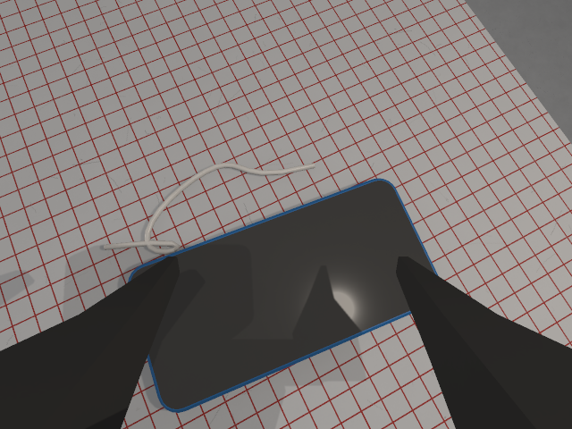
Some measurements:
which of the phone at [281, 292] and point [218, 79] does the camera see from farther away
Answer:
Point [218, 79].
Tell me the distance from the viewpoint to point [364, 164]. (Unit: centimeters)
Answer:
Approximately 20.6 centimeters.
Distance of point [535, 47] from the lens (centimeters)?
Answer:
Approximately 136.7 centimeters.
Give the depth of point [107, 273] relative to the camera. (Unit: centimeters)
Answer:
Approximately 18.5 centimeters.
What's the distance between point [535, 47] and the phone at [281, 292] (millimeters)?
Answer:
Approximately 1716 millimeters.
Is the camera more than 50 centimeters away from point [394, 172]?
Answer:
No.
